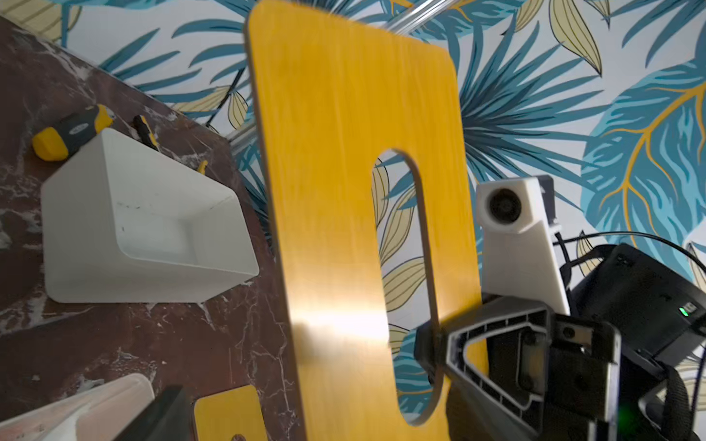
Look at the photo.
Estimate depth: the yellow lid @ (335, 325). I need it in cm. Depth: 11.6 centimeters.
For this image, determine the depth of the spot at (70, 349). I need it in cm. It's about 26.2 centimeters away.
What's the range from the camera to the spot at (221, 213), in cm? Roughly 46.6 centimeters from the viewpoint.
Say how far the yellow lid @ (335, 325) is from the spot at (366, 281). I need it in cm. It comes to 2.0 centimeters.
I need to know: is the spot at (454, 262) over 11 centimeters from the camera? yes
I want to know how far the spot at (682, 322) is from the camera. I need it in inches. It's about 9.2 inches away.
